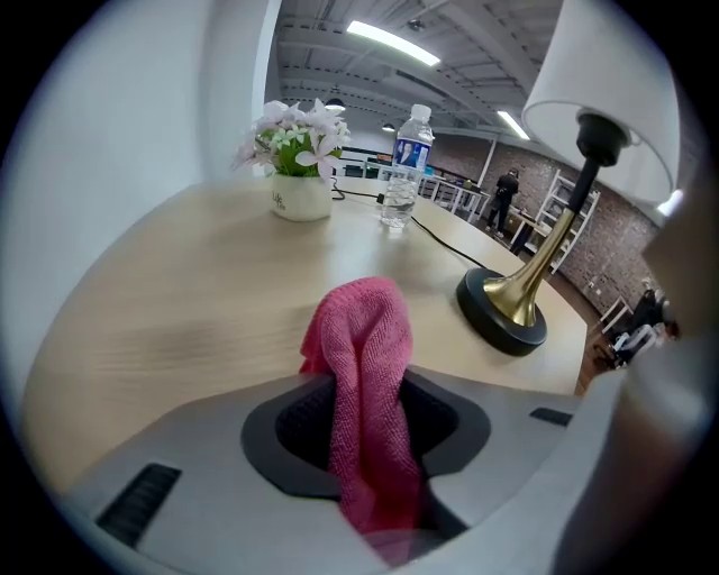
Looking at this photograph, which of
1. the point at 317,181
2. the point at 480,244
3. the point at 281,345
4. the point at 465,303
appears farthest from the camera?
the point at 480,244

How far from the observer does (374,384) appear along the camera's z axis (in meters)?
0.085

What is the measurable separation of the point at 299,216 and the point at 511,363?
1.193 feet

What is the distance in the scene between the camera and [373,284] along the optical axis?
0.107m

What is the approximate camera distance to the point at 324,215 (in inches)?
12.12

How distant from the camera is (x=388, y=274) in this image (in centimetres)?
20.7

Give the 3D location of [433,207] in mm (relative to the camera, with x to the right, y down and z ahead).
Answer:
(261, -281, 557)

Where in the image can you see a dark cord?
[444,240]

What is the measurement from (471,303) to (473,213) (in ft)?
14.012

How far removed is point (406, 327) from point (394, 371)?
27 millimetres

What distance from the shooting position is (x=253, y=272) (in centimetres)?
17.0

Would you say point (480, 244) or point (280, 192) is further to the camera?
point (480, 244)

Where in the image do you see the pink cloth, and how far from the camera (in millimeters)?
(365, 393), 86 millimeters

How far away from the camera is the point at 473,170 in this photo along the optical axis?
3656 mm

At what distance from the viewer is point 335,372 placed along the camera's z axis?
0.309ft

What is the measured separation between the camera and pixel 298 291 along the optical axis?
6.36 inches

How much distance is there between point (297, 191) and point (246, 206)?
17.1 centimetres

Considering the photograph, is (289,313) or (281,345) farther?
(289,313)

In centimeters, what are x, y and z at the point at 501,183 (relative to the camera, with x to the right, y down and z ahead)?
(281.8, -202.8, 251.2)
